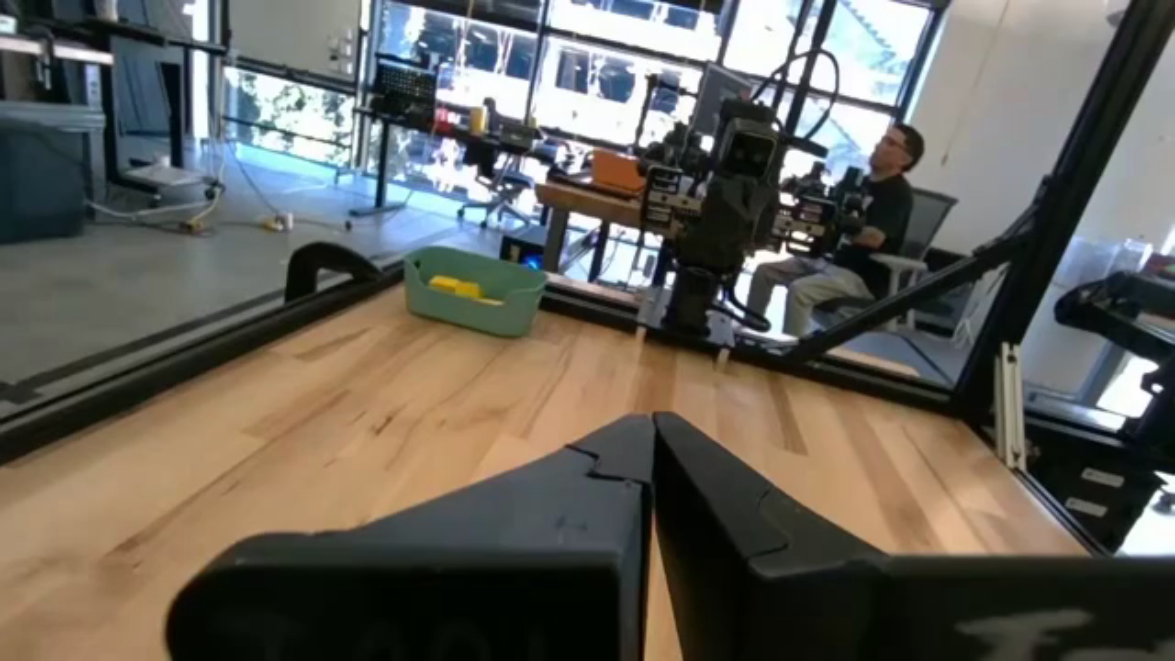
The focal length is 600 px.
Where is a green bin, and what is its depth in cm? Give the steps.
Pixel: (516, 318)
Edges: (406, 273), (537, 307)
Span in pixels = √((537 - 406)² + (307 - 273)²) = 135 px
Real span ≈ 14.8 cm
Depth = focal length · real span / span in pixels = 600 · 14.8 / 135 = 65.8 cm
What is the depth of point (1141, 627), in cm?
3.6
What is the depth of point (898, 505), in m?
0.499
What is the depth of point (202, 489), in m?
0.336
